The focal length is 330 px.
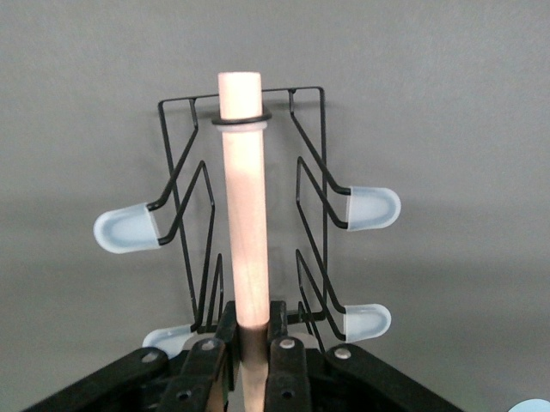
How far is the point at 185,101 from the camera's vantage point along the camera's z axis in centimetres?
30.4

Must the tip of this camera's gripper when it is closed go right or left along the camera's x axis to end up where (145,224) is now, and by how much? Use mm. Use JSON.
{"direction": "left", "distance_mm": 43}

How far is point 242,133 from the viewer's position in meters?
0.108

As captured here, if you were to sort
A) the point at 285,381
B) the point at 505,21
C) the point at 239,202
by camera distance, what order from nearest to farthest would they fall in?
the point at 285,381
the point at 239,202
the point at 505,21

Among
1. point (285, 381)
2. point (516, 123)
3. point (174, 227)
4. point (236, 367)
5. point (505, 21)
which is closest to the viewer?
point (285, 381)

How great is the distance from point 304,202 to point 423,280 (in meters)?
0.162

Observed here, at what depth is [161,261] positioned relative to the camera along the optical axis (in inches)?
13.42

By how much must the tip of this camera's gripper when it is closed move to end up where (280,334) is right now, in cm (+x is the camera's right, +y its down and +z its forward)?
(1.1, -1.4, -3.5)

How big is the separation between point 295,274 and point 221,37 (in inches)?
9.44

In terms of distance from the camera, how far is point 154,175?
1.046 ft

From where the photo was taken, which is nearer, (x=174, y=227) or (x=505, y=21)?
(x=174, y=227)

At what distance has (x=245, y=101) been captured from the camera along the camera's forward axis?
10.4cm

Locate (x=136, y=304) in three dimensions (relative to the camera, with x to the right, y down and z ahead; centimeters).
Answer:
(-15.0, 10.0, 35.1)

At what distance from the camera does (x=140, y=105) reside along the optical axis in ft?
0.991

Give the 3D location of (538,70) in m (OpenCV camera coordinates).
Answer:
(0.251, -0.134, 0.318)

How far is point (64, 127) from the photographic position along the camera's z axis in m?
0.302

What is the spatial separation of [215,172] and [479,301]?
1.079 feet

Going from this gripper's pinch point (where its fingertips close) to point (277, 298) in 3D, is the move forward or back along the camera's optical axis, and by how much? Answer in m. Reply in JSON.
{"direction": "forward", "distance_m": 0.196}

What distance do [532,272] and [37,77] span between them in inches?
21.27

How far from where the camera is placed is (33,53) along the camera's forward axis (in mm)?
286

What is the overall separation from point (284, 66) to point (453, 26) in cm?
15.9

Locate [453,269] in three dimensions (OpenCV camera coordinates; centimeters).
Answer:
(19.4, 6.6, 36.6)

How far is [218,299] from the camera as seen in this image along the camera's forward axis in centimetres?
35.5

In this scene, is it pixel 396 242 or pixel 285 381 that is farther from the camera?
pixel 396 242

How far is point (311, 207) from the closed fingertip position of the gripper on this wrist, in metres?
0.190

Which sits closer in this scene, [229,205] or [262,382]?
[229,205]

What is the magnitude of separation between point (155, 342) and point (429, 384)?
1.246 feet
